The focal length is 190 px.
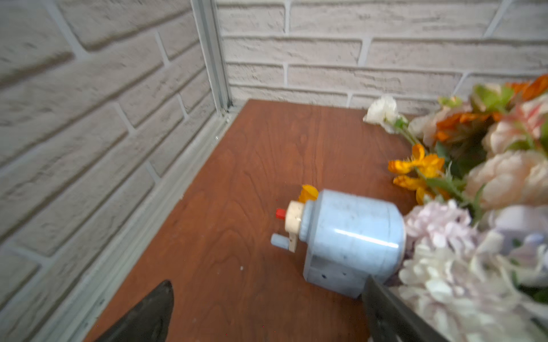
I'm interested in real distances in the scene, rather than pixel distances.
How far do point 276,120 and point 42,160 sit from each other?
32.3 centimetres

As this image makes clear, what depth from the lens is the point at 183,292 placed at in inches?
7.49

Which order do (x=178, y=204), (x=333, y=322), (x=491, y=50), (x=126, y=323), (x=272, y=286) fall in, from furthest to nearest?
(x=491, y=50), (x=178, y=204), (x=272, y=286), (x=333, y=322), (x=126, y=323)

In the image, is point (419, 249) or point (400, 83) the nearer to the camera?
point (419, 249)

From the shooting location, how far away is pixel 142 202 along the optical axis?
31.1 cm

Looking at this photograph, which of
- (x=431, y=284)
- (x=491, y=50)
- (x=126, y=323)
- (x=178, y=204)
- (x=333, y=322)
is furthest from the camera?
(x=491, y=50)

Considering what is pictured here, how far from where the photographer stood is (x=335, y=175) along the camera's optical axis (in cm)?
28.4

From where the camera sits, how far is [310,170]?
294 mm

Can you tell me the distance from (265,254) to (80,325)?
0.222 m

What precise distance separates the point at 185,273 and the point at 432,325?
20.3 cm

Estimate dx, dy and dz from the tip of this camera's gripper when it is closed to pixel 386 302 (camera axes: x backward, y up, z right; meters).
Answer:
(0.018, 0.005, 0.048)

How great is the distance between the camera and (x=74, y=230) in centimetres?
22.1

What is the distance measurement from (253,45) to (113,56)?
0.857 ft

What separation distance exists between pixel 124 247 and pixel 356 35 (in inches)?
19.74

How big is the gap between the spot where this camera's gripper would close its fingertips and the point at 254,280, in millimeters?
111

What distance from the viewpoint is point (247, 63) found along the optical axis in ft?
1.412

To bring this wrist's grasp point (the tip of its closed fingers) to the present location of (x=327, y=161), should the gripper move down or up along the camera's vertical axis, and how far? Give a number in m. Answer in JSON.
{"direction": "up", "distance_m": 0.076}

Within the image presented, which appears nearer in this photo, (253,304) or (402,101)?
(253,304)

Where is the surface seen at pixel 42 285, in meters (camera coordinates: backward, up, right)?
(-0.200, -0.105, -0.238)

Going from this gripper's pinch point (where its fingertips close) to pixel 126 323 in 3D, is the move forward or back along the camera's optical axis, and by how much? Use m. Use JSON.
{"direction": "back", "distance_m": 0.029}

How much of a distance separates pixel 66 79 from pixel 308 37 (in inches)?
14.50

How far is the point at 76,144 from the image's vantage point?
0.211m

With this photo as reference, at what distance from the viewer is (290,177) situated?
0.936ft

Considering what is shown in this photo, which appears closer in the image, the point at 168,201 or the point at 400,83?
the point at 168,201

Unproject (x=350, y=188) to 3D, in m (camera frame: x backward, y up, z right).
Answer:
(-0.267, -0.013, 0.112)

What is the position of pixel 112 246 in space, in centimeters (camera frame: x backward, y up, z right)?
(-26.9, -8.9, -22.1)

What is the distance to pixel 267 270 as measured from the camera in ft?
0.657
